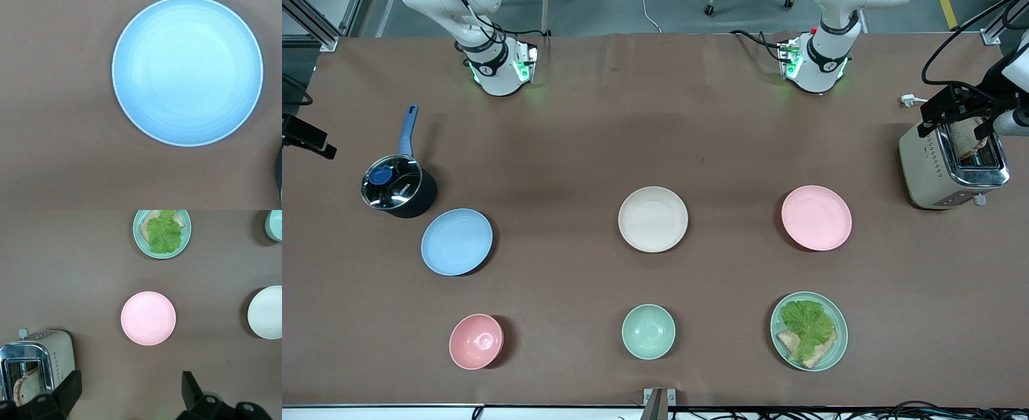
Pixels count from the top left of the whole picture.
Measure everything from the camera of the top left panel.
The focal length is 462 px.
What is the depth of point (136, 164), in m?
0.652
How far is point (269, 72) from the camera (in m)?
0.627
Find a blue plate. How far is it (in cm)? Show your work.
Location: (187, 70)
Edge pixels: (111, 71), (263, 71)
Span in pixels = 263 - 111 = 152 px
True span ≈ 20.0 cm
Distance = focal length * true span / span in pixels = 462 * 20.0 / 152 = 60.8 cm
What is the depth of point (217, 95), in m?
0.629
